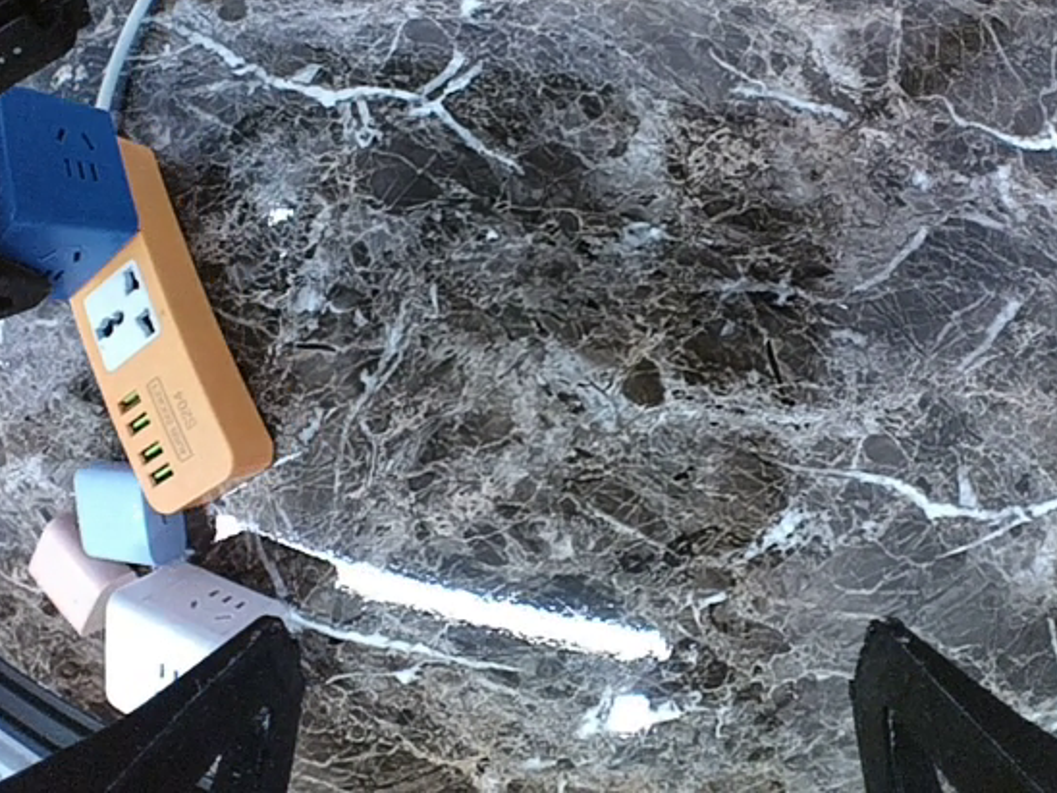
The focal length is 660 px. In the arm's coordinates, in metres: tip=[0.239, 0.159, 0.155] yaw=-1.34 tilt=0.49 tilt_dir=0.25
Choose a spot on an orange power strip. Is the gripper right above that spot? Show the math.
Orange power strip: pixel (195, 437)
Going straight down, the gripper lands at: (587, 490)
Gap right in the image ≈ -0.143 m
Gap up in the image ≈ 0.020 m
Image right, in the arm's axes = (cos(yaw), sin(yaw)) = (cos(-1.34), sin(-1.34)) = (0.229, -0.973)
Image up, in the arm's axes = (-sin(yaw), cos(yaw)) = (0.973, 0.229)
Move = gap right × image right + gap up × image up = -0.143 × (0.229, -0.973) + 0.020 × (0.973, 0.229) = (-0.013, 0.144) m
Target = tip + move = (0.239, 0.159) + (-0.013, 0.144) = (0.226, 0.303) m
Distance to move = √((-0.013)² + 0.144²) = 0.145 m
Lined up (within 0.02 m)? 0.145 ≥ 0.02, so no
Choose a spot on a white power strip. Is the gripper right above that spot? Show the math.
White power strip: pixel (174, 618)
Going straight down, the gripper lands at: (587, 490)
Gap right in the image ≈ -0.148 m
Gap up in the image ≈ -0.044 m
Image right, in the arm's axes = (cos(yaw), sin(yaw)) = (cos(-1.34), sin(-1.34)) = (0.229, -0.973)
Image up, in the arm's axes = (-sin(yaw), cos(yaw)) = (0.973, 0.229)
Move = gap right × image right + gap up × image up = -0.148 × (0.229, -0.973) + (-0.044) × (0.973, 0.229) = (-0.077, 0.134) m
Target = tip + move = (0.239, 0.159) + (-0.077, 0.134) = (0.162, 0.293) m
Distance to move = √((-0.077)² + 0.134²) = 0.155 m
Lined up (within 0.02 m)? 0.155 ≥ 0.02, so no
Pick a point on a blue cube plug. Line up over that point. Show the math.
Blue cube plug: pixel (122, 531)
Going straight down, the gripper lands at: (587, 490)
Gap right in the image ≈ -0.190 m
Gap up in the image ≈ -0.022 m
Image right, in the arm's axes = (cos(yaw), sin(yaw)) = (cos(-1.34), sin(-1.34)) = (0.229, -0.973)
Image up, in the arm's axes = (-sin(yaw), cos(yaw)) = (0.973, 0.229)
Move = gap right × image right + gap up × image up = -0.190 × (0.229, -0.973) + (-0.022) × (0.973, 0.229) = (-0.065, 0.180) m
Target = tip + move = (0.239, 0.159) + (-0.065, 0.180) = (0.174, 0.339) m
Distance to move = √((-0.065)² + 0.180²) = 0.191 m
Lined up already (within 0.02 m)? 0.191 ≥ 0.02, so no
